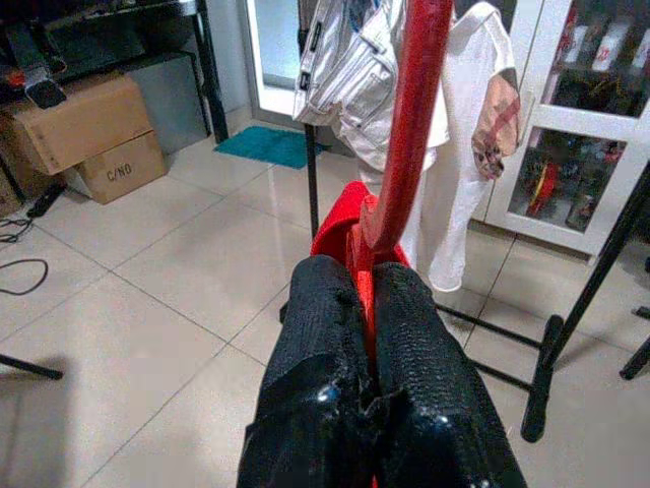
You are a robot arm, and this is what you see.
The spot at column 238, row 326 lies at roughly 1160 millimetres from the camera.
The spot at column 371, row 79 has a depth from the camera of 707 millimetres.
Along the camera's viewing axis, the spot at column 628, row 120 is 1052 millimetres out.
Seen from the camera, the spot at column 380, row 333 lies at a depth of 68 millimetres.
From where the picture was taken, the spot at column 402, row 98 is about 57 millimetres away.
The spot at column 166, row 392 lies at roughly 1008 millimetres from the camera.
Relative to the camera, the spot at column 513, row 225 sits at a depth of 1404 millimetres.
